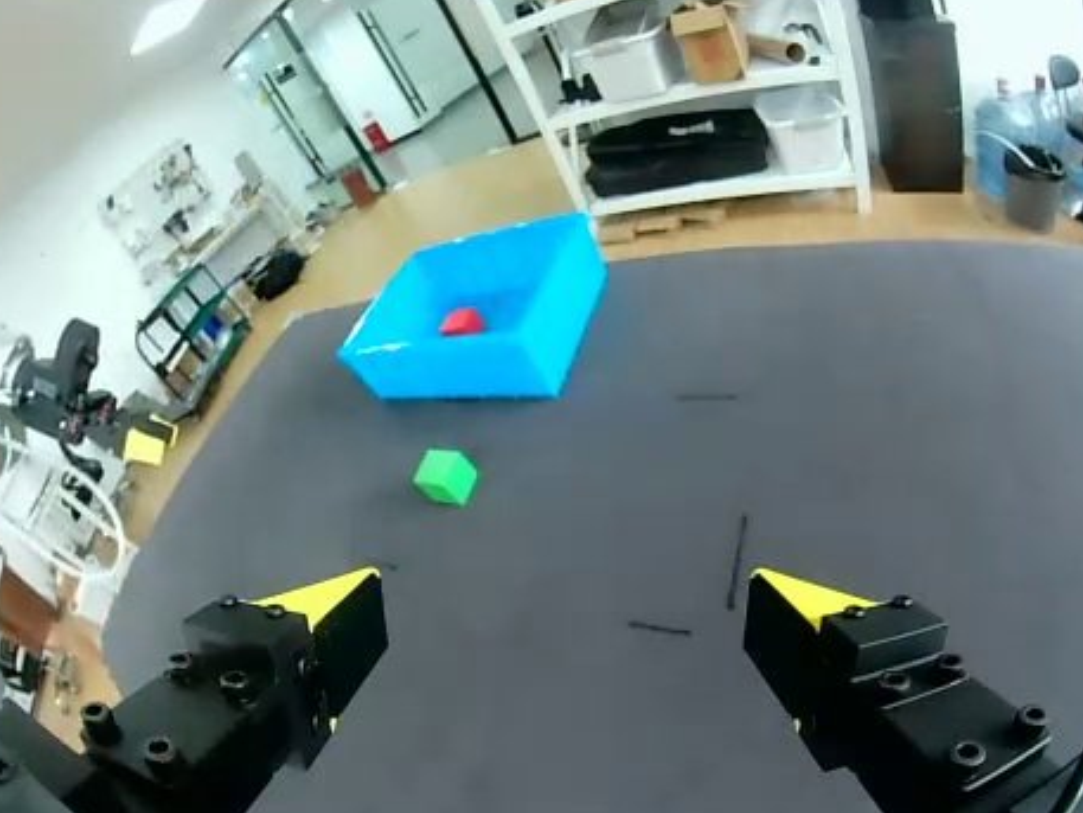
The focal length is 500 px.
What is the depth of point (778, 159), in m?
1.583
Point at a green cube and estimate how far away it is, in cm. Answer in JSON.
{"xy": [446, 475], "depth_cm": 35.3}
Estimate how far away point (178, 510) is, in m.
0.551
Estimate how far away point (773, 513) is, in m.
0.272
